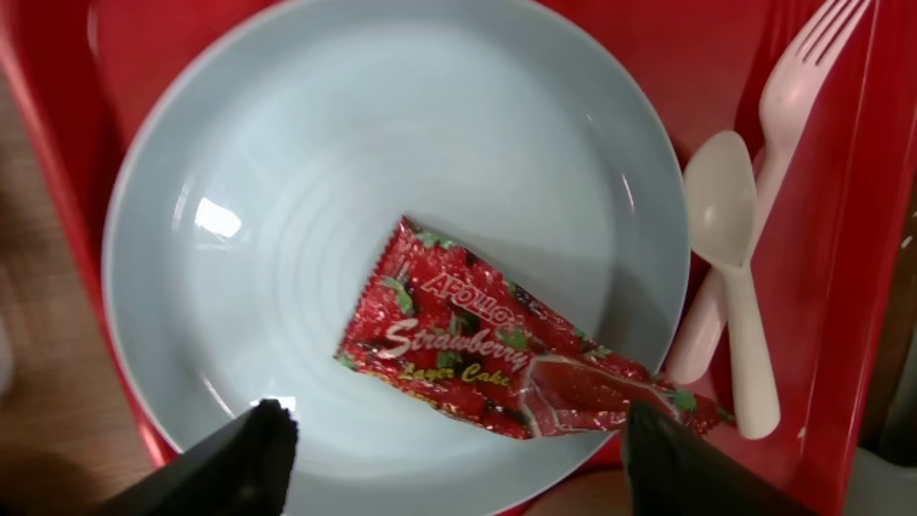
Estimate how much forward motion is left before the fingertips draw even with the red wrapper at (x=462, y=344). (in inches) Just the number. 2.5
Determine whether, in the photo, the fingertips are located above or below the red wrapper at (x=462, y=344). Below.
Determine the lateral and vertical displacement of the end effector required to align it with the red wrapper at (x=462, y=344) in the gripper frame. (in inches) 0.1 right and 1.1 down
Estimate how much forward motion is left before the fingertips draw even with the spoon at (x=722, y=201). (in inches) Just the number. 3.6
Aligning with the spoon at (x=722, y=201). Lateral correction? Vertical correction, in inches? 3.8 right and 0.7 up
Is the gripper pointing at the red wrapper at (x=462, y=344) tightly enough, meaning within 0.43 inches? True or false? False.
